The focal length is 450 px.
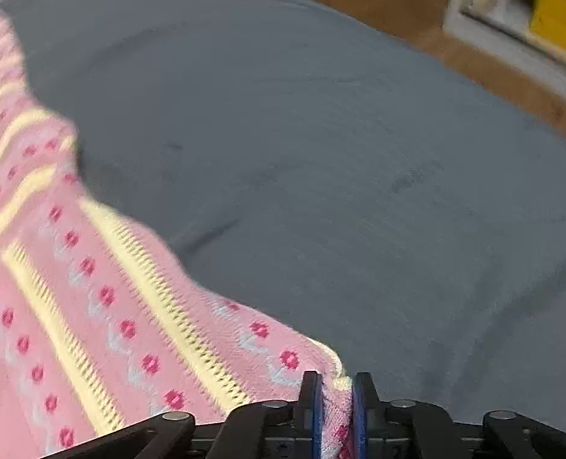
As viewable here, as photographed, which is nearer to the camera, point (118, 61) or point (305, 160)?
point (305, 160)

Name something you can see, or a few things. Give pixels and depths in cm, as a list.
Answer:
- pink sweater [10, 291]: 20.9 cm

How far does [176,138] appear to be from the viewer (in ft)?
0.960

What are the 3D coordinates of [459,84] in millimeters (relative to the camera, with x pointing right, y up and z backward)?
(145, 126, -356)

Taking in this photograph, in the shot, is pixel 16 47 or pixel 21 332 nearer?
pixel 21 332

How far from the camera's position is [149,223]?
9.77 inches

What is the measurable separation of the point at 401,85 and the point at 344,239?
0.543 ft

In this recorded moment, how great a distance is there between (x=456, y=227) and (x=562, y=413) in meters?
0.123

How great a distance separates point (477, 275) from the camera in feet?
0.777

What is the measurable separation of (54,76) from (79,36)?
6.9 centimetres

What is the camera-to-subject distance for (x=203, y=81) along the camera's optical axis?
0.333 m

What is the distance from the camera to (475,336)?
213 mm

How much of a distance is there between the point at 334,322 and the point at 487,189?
14.5 centimetres

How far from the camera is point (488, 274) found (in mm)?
238

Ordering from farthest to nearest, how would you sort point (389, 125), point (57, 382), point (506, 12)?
point (506, 12) > point (389, 125) > point (57, 382)

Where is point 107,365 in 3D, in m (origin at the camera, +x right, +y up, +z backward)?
(-0.078, -0.058, -0.186)

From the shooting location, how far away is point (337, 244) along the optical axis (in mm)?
245

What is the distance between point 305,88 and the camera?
0.331 metres
